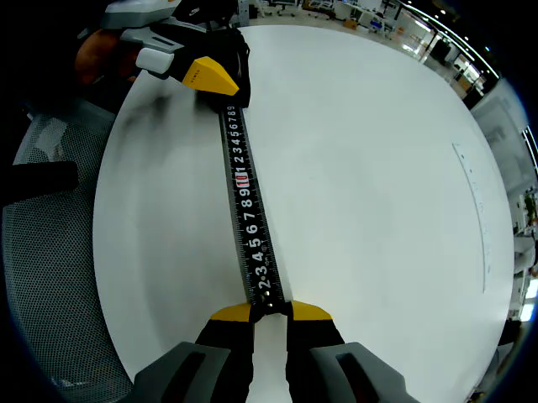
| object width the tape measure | 2.2 centimeters |
